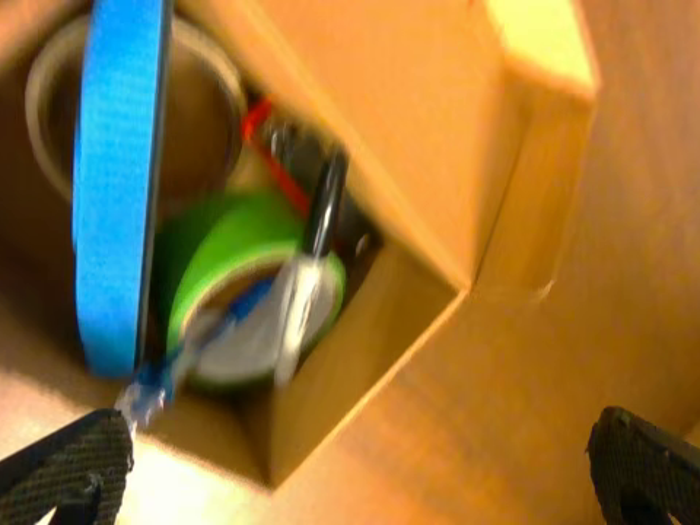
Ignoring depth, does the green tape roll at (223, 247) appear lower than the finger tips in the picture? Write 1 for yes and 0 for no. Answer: 0.
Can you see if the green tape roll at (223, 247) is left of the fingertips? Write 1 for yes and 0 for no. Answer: 1
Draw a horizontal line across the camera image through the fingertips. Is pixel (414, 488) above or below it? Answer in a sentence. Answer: In the camera image, pixel (414, 488) is below the fingertips.
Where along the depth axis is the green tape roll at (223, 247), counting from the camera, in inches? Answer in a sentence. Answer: Its depth is about 7.8 inches.
